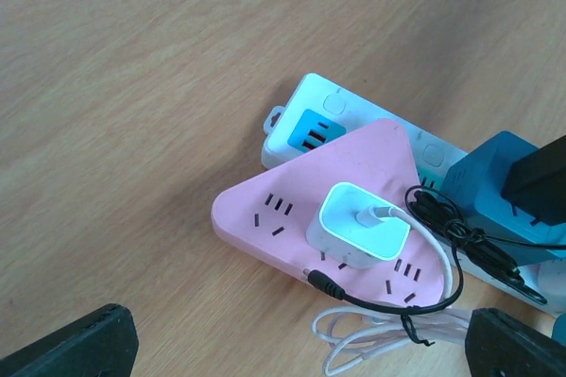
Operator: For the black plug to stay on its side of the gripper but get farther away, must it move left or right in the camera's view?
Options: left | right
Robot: right
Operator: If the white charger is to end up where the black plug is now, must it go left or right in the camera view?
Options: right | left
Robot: right
